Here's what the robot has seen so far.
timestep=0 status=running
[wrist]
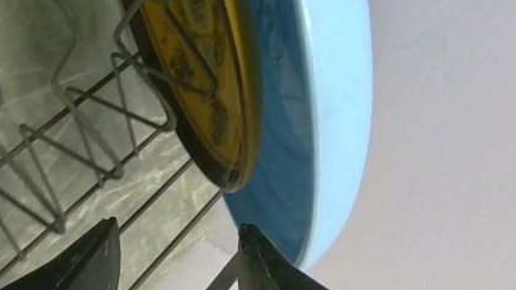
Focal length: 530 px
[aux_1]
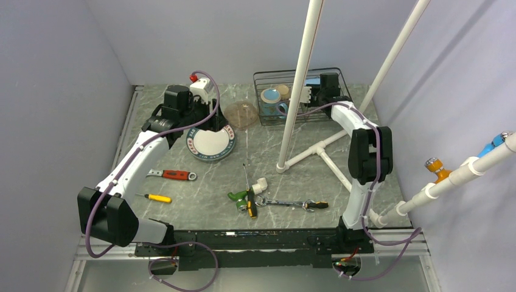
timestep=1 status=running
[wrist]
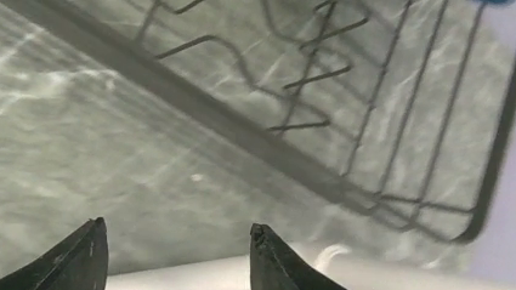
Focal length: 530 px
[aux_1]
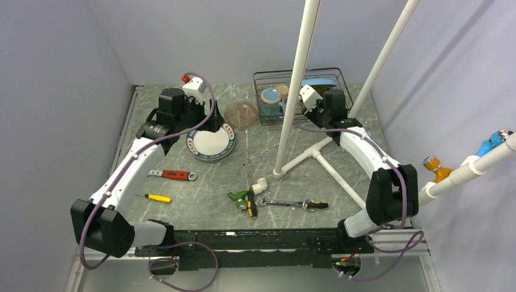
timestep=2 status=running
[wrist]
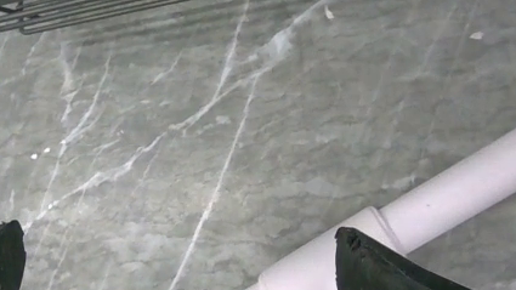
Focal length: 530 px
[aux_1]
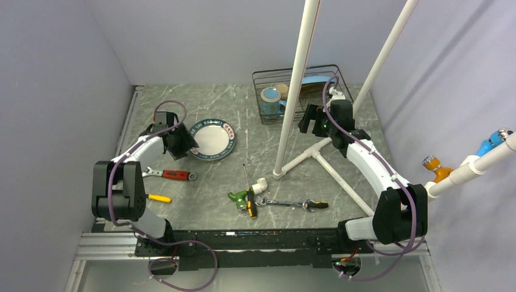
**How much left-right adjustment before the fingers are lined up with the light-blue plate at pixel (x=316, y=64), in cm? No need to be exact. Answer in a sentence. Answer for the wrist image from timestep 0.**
The lateral offset of the light-blue plate at pixel (x=316, y=64) from the gripper fingertips is 3 cm right.

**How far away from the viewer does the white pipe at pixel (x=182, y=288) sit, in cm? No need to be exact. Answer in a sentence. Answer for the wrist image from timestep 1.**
The distance from the camera to the white pipe at pixel (x=182, y=288) is 30 cm.

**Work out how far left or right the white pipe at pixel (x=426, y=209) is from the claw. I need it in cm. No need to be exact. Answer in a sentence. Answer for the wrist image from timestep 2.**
Compared with the fingertips, the white pipe at pixel (x=426, y=209) sits off to the side by 11 cm right.

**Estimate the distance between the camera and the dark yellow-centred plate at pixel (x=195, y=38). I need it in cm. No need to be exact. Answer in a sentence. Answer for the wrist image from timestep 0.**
Along the camera's viewing axis, the dark yellow-centred plate at pixel (x=195, y=38) is 22 cm out.

